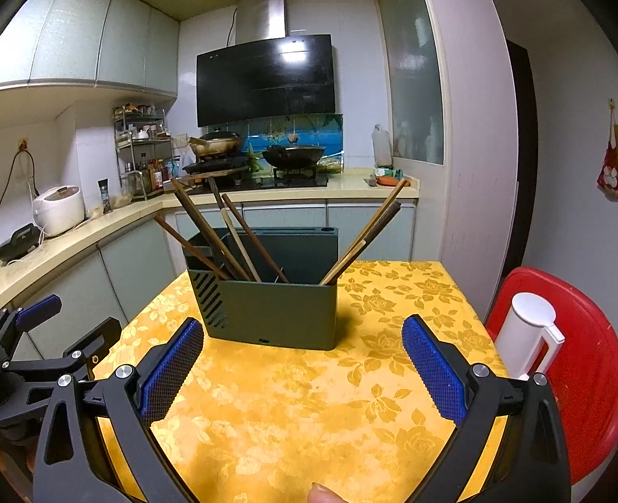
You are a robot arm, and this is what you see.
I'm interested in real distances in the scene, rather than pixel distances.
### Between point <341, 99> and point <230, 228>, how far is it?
Around 1365 mm

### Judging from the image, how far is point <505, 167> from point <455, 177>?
Around 230 mm

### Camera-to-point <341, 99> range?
Around 1305 mm

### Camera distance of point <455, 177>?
Around 662 mm

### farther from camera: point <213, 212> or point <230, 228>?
Point <213, 212>

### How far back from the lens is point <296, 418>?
Around 241 mm

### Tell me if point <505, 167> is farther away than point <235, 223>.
No

